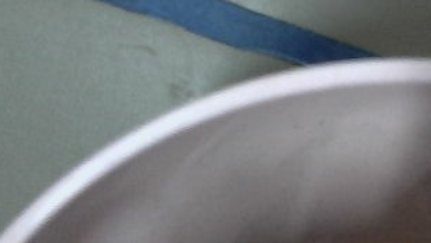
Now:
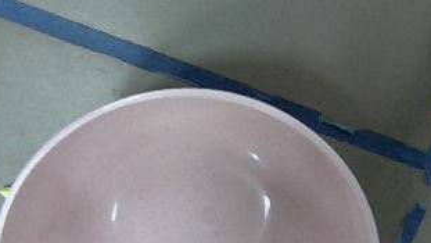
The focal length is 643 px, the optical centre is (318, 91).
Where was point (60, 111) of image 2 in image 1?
[74, 129]
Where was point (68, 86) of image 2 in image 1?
[87, 81]
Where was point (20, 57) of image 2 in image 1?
out of view
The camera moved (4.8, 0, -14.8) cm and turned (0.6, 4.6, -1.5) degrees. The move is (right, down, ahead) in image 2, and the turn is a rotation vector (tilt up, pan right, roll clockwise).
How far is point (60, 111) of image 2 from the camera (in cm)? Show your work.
Same point in image 1: (74, 129)
Lens distortion: small
With the camera's turn undone = (74, 129) rotated by (-0.6, -4.6, 1.5) degrees = (12, 130)
Shift in x = 12 − 60 = -48 px
Pixels from centre = 12 − 318 = -306 px
Depth = (focal length × move right − pixels from centre × move ahead) ÷ shift = (643 × 4.8 − (-306) × (-14.8)) ÷ (-48) = (3086.4 − 4528.8) ÷ (-48) = -1442.4 ÷ (-48) = 30.1 cm
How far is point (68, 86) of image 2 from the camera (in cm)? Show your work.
Same point in image 1: (87, 81)
Lens distortion: small
With the camera's turn undone = (87, 81) rotated by (-0.6, -4.6, 1.5) degrees = (27, 81)
Shift in x = 27 − 68 = -41 px
Pixels from centre = 27 − 318 = -291 px
Depth = (focal length × move right − pixels from centre × move ahead) ÷ shift = (643 × 4.8 − (-291) × (-14.8)) ÷ (-41) = (3086.4 − 4306.8) ÷ (-41) = -1220.4 ÷ (-41) = 29.8 cm
